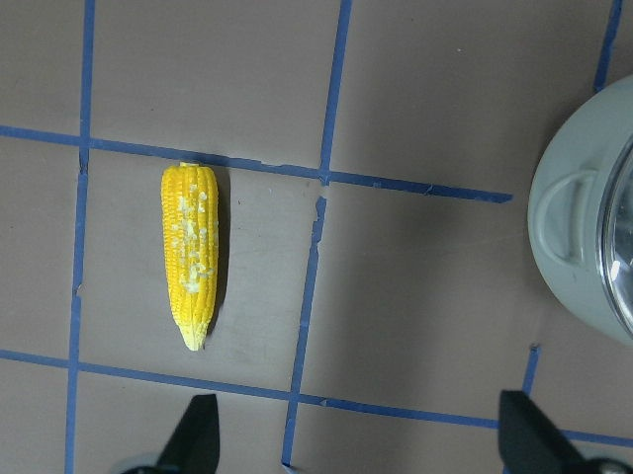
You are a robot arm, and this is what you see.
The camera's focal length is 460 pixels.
### i need the depth for the point at (289, 231)
Use inches.
It's roughly 18.1 in from the lens.

### How far off is the point at (15, 241) from whoever took this picture (inches)?
Estimated at 18.5 in.

### Roughly how far is the point at (161, 162) from the point at (230, 416) in the actual scene (inches)?
11.0 in

### The point at (31, 185) — depth (inches)?
Somewhere near 18.1 in.

### How far off is the point at (78, 348) from whoever took this picture (inches)?
The point at (78, 348) sits about 19.3 in away.

### How long would a straight line from the point at (78, 348) to the point at (289, 231) be (inches)?
Straight line: 10.3 in.

### I'd like to know the distance between the point at (148, 266) and the point at (15, 241). Use inches.
Somewhere around 5.5 in.

### How far is the point at (161, 162) from where the picture was taken (inches)?
About 17.8 in from the camera.

